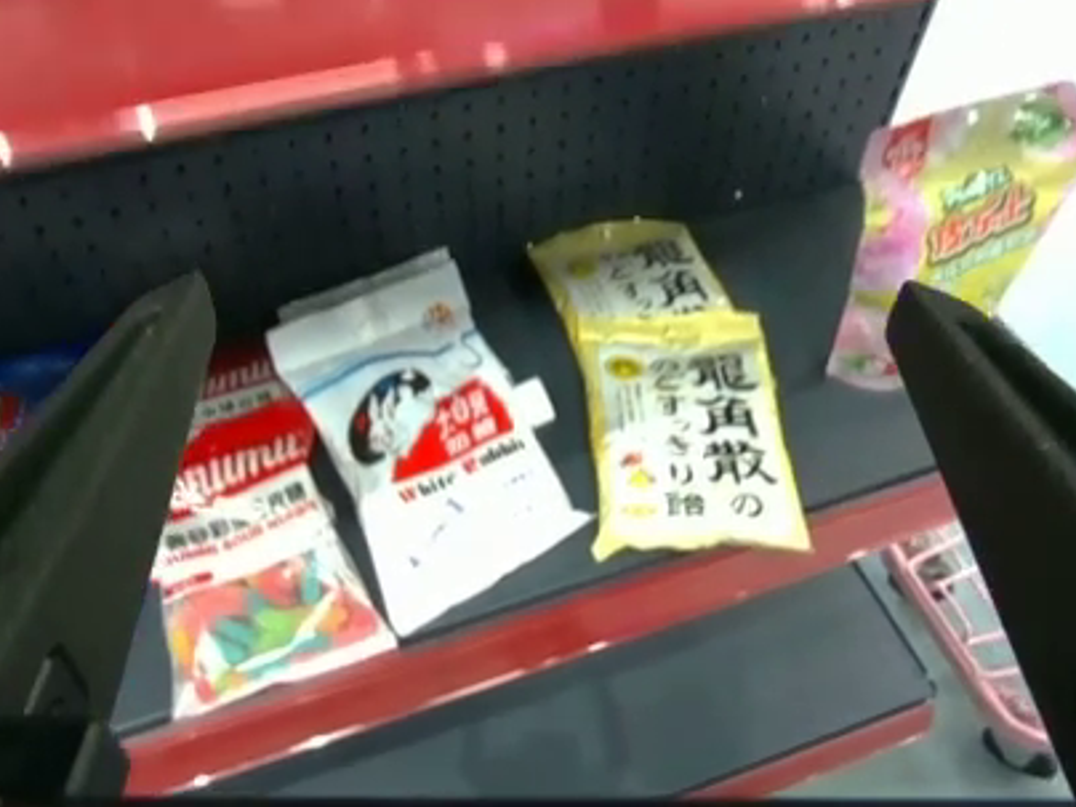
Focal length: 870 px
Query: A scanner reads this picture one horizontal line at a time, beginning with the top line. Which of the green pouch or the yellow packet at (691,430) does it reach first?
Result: the green pouch
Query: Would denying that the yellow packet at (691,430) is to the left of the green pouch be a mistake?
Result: yes
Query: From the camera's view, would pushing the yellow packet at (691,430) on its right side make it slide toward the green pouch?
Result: no
